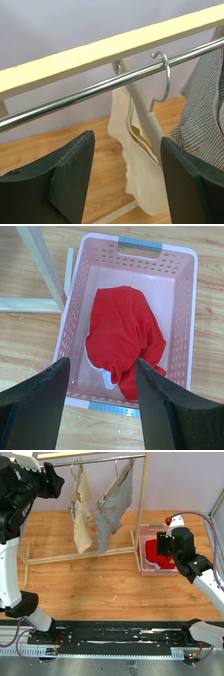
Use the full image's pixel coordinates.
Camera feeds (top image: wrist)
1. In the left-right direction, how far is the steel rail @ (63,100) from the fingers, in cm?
Roughly 4.4 centimetres to the left.
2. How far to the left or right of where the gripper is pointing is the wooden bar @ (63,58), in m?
Maybe 0.037 metres to the left.
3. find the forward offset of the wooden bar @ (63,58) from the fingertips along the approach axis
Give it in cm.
Still 2.2 centimetres.
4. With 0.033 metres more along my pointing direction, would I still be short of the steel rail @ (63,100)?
no
